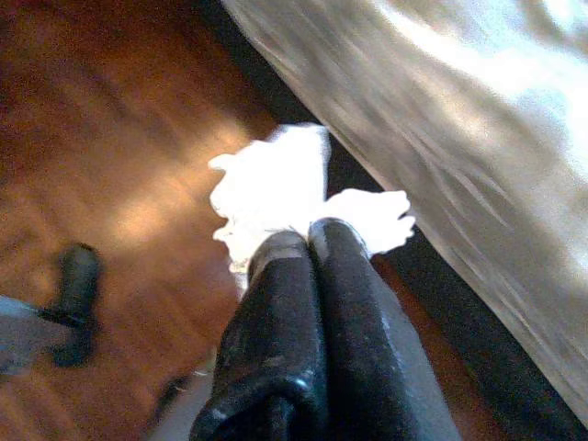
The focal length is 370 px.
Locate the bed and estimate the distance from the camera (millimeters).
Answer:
(459, 120), 291 millimeters

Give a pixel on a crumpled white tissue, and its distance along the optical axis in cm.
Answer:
(277, 188), 11.2 cm

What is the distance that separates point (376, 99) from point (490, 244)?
0.175m

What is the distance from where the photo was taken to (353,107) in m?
0.399

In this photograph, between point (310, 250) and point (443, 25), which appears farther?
point (443, 25)

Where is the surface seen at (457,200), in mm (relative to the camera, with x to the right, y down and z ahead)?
(152, -17, 345)

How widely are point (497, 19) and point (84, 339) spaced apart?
71.8cm

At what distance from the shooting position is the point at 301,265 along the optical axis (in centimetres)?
7.1

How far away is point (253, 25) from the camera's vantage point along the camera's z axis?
0.475 m

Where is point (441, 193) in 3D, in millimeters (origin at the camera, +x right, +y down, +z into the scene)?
(143, -25, 357)

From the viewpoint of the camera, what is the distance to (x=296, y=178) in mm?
115

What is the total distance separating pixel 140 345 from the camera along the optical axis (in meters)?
0.641

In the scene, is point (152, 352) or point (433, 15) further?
point (152, 352)

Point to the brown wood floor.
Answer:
(111, 165)

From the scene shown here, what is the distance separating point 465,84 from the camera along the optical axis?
27.9 centimetres

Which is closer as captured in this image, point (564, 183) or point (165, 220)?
point (564, 183)

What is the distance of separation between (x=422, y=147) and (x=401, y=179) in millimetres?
63

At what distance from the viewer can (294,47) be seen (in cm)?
42.5

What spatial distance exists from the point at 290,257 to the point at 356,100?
0.345 meters

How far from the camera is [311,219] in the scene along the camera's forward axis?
10.0 cm
